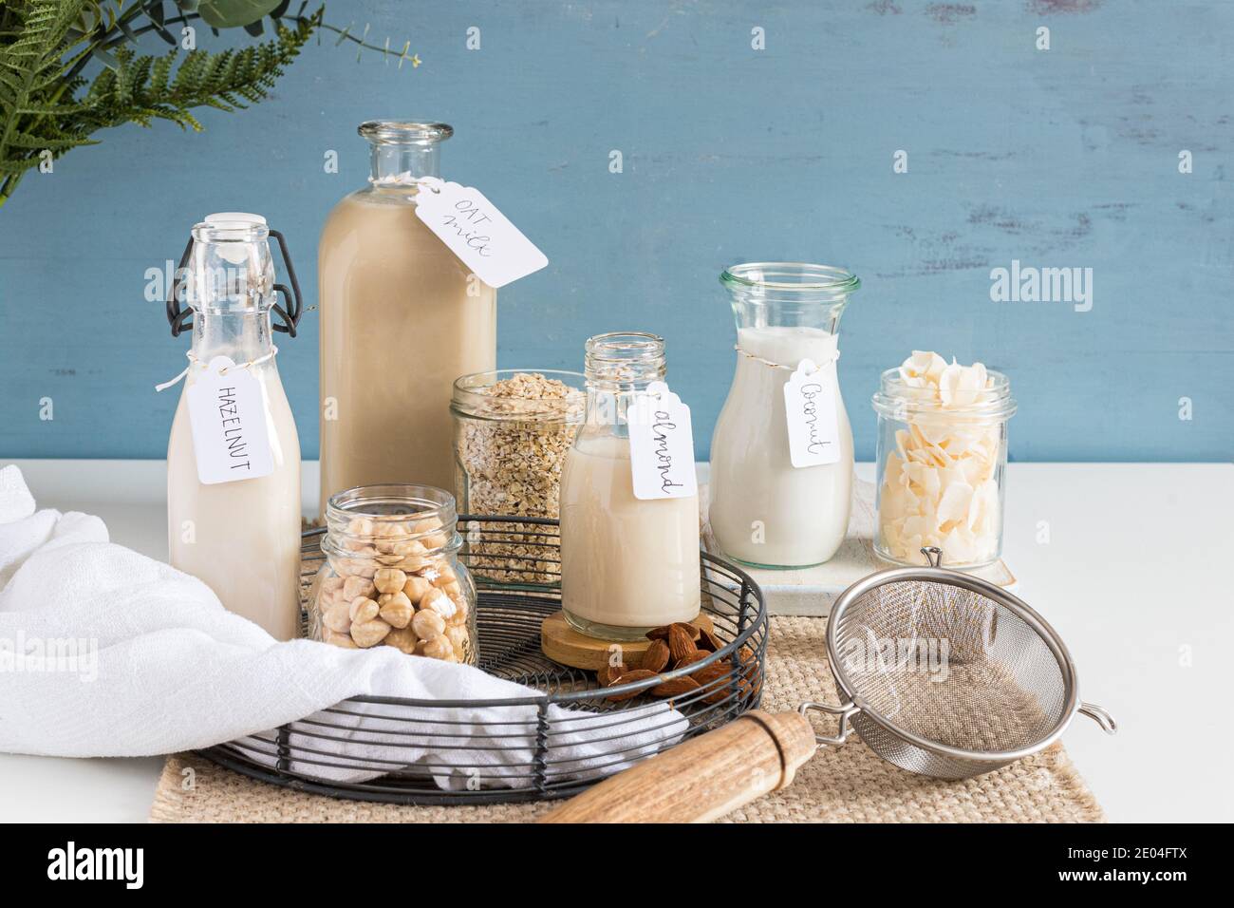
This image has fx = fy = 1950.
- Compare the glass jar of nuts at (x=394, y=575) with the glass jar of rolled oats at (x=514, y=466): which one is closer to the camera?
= glass jar of nuts
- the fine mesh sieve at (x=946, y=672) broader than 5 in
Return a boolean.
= False
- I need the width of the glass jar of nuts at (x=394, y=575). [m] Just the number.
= 0.066
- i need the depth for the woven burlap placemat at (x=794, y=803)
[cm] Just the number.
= 71.4
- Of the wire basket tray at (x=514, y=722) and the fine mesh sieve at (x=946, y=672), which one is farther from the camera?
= fine mesh sieve
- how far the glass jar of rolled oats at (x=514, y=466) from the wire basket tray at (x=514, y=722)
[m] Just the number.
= 0.212
